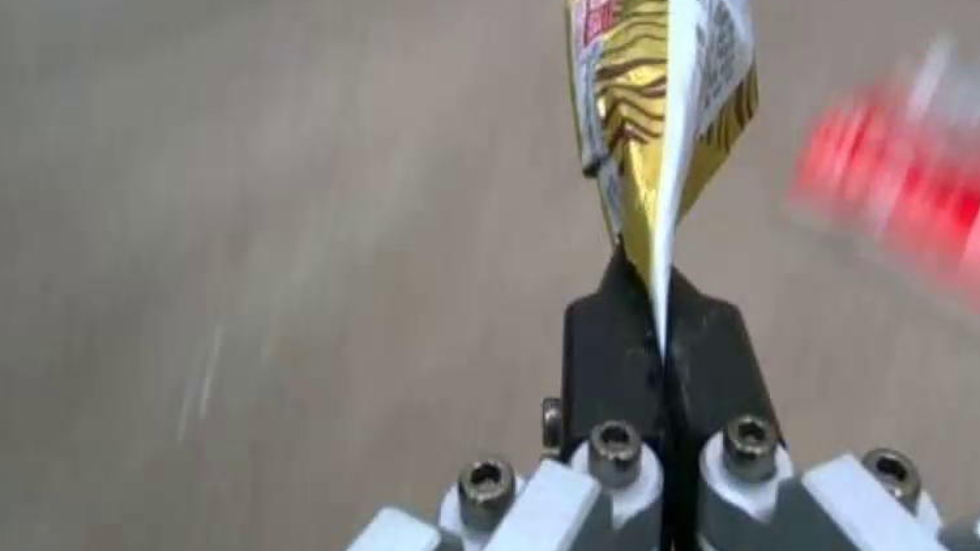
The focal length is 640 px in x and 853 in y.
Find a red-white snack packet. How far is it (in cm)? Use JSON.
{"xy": [936, 200], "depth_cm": 48.6}
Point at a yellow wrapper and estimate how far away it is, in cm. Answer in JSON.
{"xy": [662, 56], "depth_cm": 13.1}
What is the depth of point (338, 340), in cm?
38.3
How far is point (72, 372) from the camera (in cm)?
35.0
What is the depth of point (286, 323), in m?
0.386
